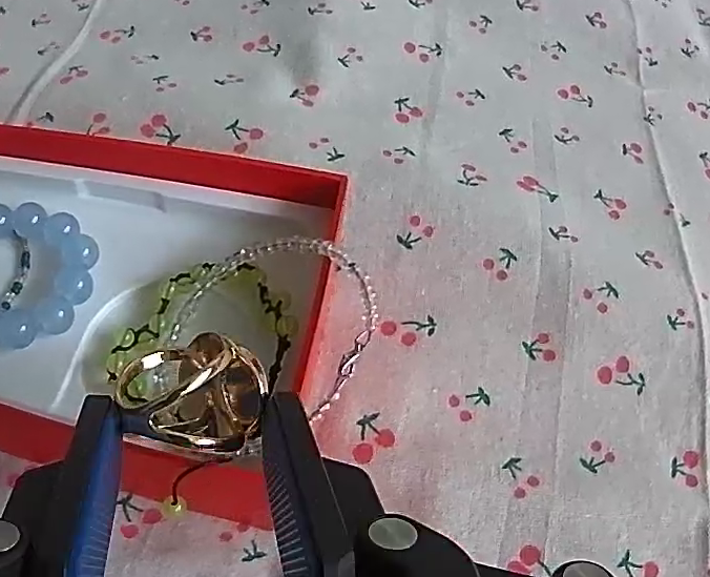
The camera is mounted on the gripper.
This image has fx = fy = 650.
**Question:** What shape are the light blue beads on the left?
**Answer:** The light blue beads are round, like little balls.

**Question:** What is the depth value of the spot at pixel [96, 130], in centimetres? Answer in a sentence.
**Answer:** The spot at pixel [96, 130] is at a depth of 26 cm.

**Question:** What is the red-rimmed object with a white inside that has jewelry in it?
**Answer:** A shallow open box

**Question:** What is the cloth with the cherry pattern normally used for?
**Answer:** A cloth like that is normally used to cover a surface such as a table or bed.

